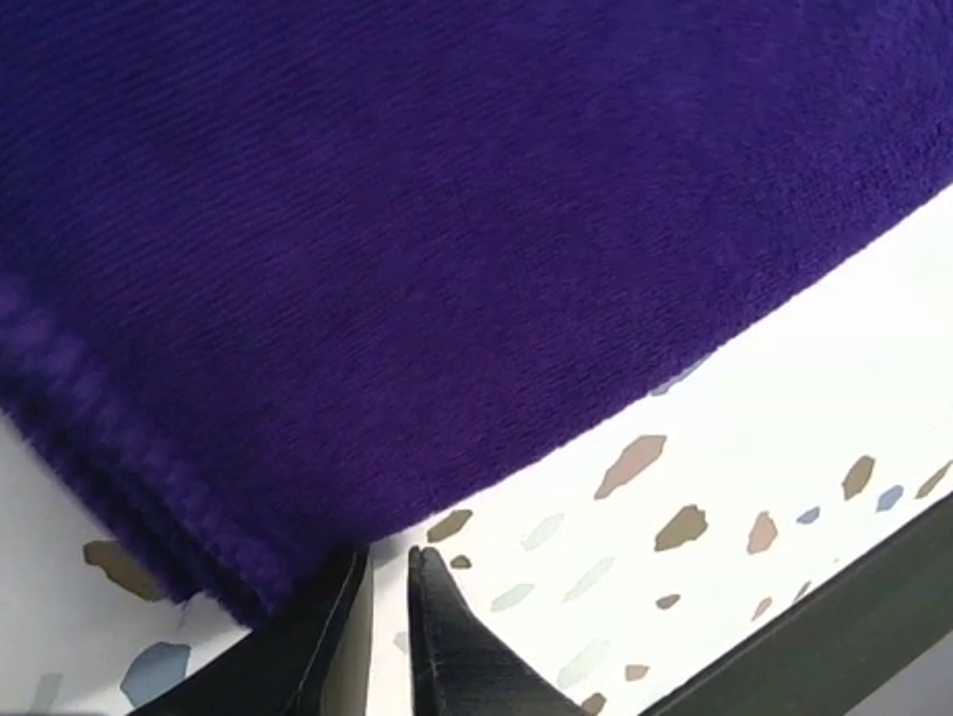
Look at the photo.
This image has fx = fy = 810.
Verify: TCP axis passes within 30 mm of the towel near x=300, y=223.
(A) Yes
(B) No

B

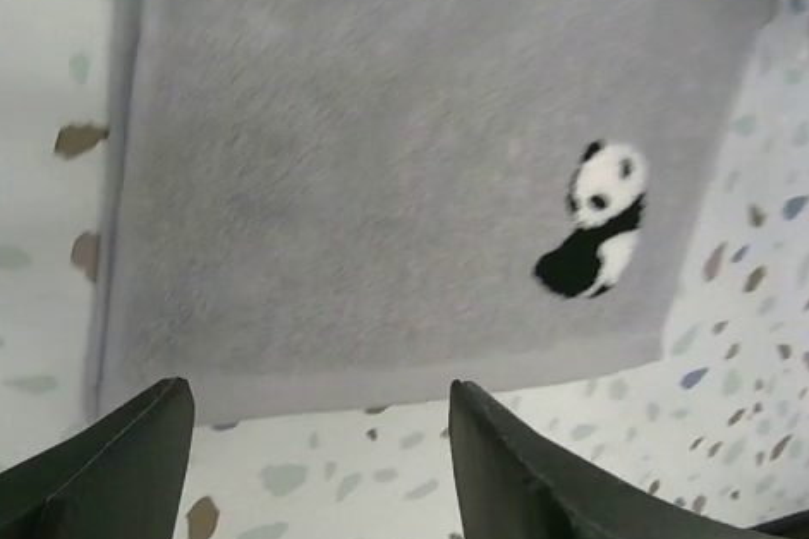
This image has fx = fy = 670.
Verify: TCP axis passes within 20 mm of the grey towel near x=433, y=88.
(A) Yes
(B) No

B

